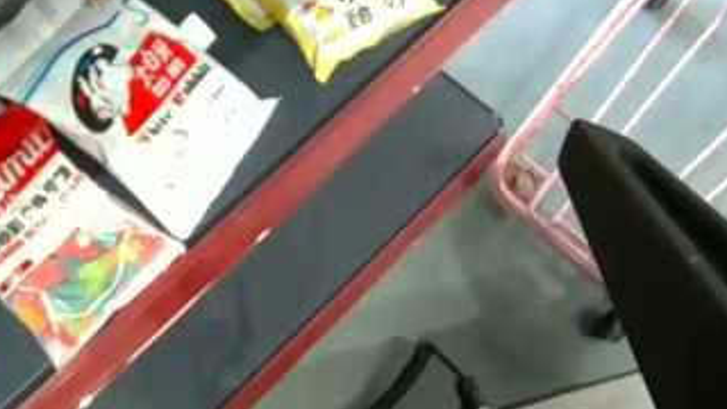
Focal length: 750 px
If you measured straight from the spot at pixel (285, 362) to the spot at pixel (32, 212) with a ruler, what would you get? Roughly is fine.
Close to 50 centimetres.
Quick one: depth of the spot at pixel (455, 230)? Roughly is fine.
Approximately 110 centimetres.
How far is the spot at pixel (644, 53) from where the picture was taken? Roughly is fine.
Somewhere near 123 centimetres.
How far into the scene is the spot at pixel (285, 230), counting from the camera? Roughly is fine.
Approximately 96 centimetres.
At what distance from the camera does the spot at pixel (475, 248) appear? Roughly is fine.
I'd estimate 110 centimetres.
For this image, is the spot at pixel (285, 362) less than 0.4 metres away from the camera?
No
